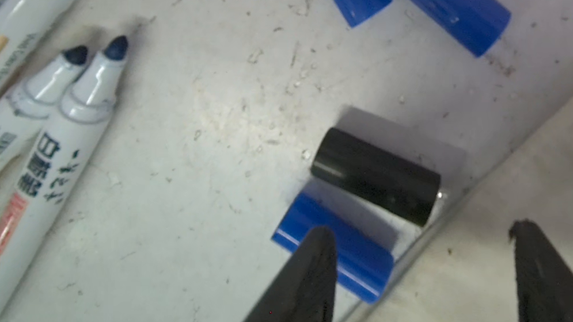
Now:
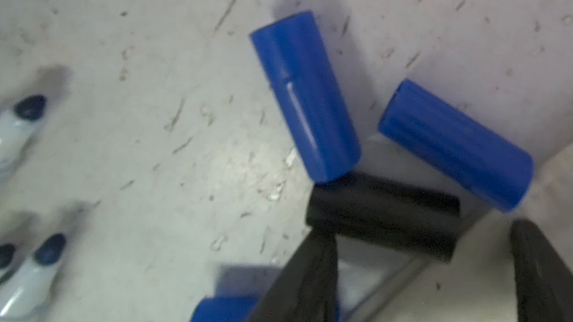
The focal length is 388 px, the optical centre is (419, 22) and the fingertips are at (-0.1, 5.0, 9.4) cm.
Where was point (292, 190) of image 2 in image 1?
[318, 6]
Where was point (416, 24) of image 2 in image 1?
out of view
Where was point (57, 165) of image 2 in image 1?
out of view
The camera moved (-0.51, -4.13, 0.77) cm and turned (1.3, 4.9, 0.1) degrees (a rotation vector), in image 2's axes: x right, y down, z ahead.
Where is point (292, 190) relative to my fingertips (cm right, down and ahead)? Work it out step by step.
Match in image 1: (318, 6)
Lens distortion: small
Corrected for the turn = (318, 6) rotated by (-1.3, -4.9, -0.1) degrees = (282, 15)
Disparity in y = 15 - 190 = -175 px
Pixels from centre = 15 - 22 = -7 px
Depth = (focal length * move down - pixels from centre * move ahead) / disparity = (388 * (-4.13) - (-7) * 0.77) / (-175) = (-1602.44 - (-5.39)) / (-175) = -1597.05 / (-175) = 9.1 cm
Right of the camera: about -3.0 cm
Down from the camera: about 3.7 cm
Offset = (right, down, depth) - fingertips = (-3.0, 3.7, 9.1) - (-0.1, 5.0, 9.4) = (-2.9, -1.3, -0.3) cm
If I closed now, would that point be between the fingertips? maybe
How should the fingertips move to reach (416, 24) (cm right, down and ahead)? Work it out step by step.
Match in image 1: out of view, so can't triangulate
Estimated depth: about 9.1 cm
Right of the camera = (x - centre x) * depth / focal length = (416 - 419) * 9.1 / 388 = -0.1 cm
Down from the camera = (y - centre y) * depth / focal length = (24 - 22) * 9.1 / 388 = 0.0 cm
Offset = (right, down, depth) - fingertips = (-0.1, 0.0, 9.1) - (-0.1, 5.0, 9.4) = (0.0, -5.0, -0.3) cm
If I closed now, would that point be between the fingertips? no
